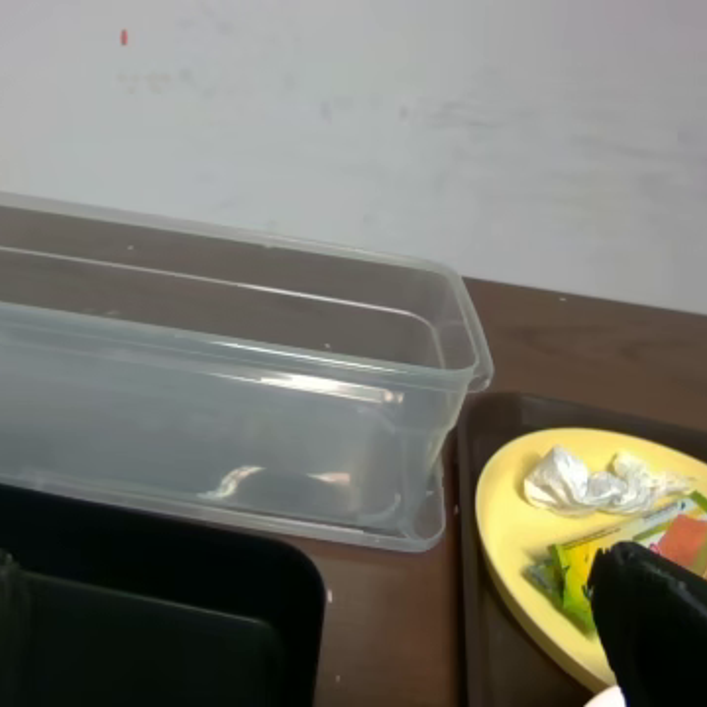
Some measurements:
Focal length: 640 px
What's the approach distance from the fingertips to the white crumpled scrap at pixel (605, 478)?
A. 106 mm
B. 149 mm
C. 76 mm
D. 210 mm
D
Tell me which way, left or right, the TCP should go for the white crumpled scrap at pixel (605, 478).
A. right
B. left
A
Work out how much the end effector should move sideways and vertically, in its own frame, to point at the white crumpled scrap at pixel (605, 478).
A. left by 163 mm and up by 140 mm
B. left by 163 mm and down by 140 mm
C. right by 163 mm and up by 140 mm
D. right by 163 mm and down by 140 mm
D
